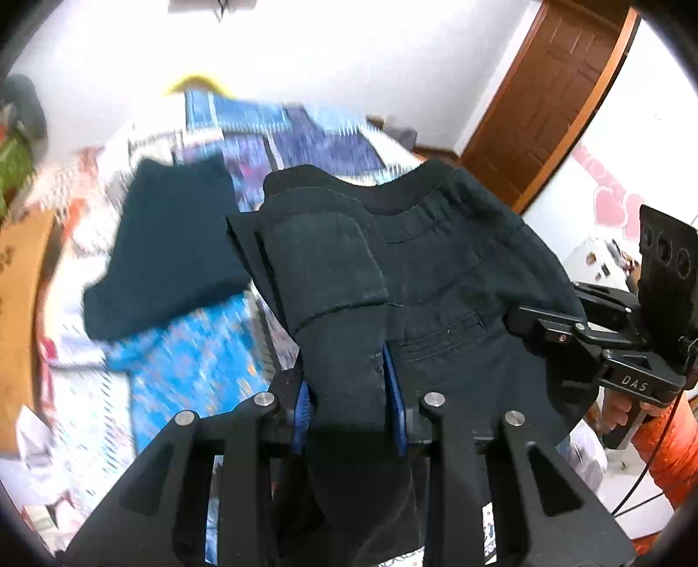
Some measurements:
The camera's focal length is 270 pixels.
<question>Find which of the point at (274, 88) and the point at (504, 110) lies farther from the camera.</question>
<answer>the point at (504, 110)</answer>
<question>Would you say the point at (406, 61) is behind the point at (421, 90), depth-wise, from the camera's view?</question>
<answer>no</answer>
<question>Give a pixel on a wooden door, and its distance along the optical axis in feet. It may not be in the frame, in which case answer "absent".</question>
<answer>(541, 100), 4 ft</answer>
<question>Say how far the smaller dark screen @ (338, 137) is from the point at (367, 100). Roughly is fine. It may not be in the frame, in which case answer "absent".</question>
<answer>absent</answer>
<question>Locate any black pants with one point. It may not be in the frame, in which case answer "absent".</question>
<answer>(436, 271)</answer>
